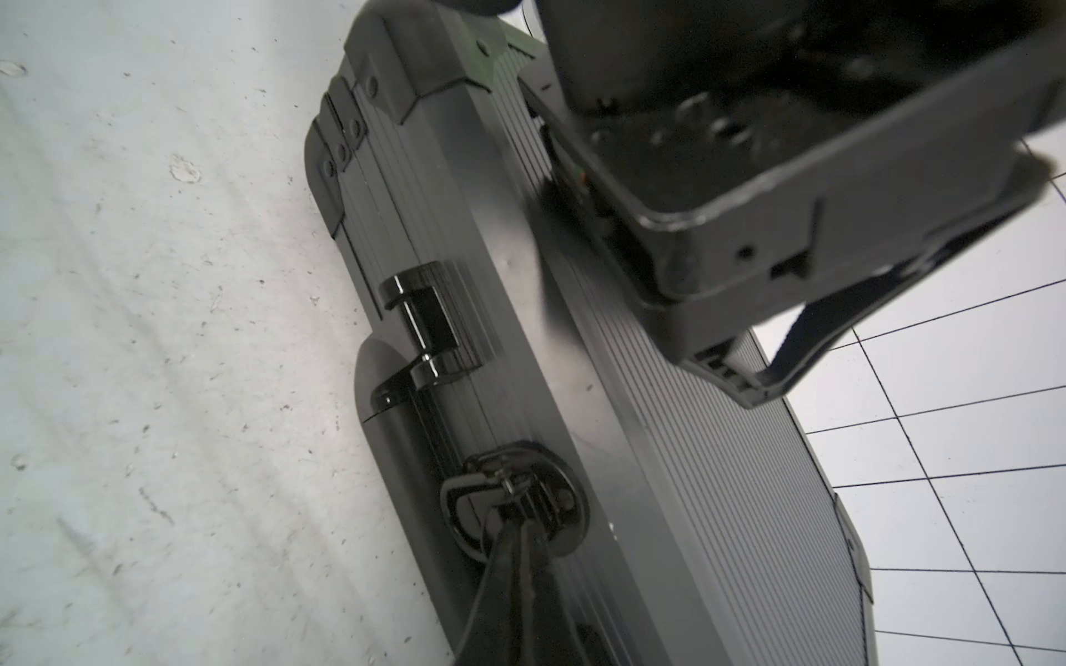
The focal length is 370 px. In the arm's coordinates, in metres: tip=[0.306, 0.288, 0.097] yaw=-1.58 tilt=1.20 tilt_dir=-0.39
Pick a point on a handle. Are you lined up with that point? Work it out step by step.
Handle: pixel (426, 329)
Spot straight below the gripper: (381, 559)
Offset right in the image ≈ -0.030 m, ignoring height (the point only appears right of the landing spot because of the viewpoint)
Offset up in the image ≈ 0.053 m
Image right, in the arm's axes = (cos(yaw), sin(yaw)) = (cos(-1.58), sin(-1.58)) = (-0.009, -1.000)
Image up, in the arm's axes = (-sin(yaw), cos(yaw)) = (1.000, -0.009)
Move = offset right × image right + offset up × image up = -0.030 × (-0.009, -1.000) + 0.053 × (1.000, -0.009) = (0.053, 0.030) m
Goal = tip + move = (0.306, 0.288) + (0.053, 0.030) = (0.359, 0.318) m
Distance to move = √(0.053² + 0.030²) = 0.061 m
Lined up (within 0.02 m)? 0.061 ≥ 0.02, so no
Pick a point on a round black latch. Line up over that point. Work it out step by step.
Round black latch: pixel (519, 495)
Spot straight below the gripper: (381, 559)
Offset right in the image ≈ 0.000 m
Offset up in the image ≈ 0.011 m
Image right, in the arm's axes = (cos(yaw), sin(yaw)) = (cos(-1.58), sin(-1.58)) = (-0.009, -1.000)
Image up, in the arm's axes = (-sin(yaw), cos(yaw)) = (1.000, -0.009)
Move = offset right × image right + offset up × image up = 0.000 × (-0.009, -1.000) + 0.011 × (1.000, -0.009) = (0.011, 0.000) m
Goal = tip + move = (0.306, 0.288) + (0.011, 0.000) = (0.317, 0.288) m
Distance to move = √(0.011² + 0.000²) = 0.011 m
Lined up already (within 0.02 m)? 0.011 < 0.02, so yes
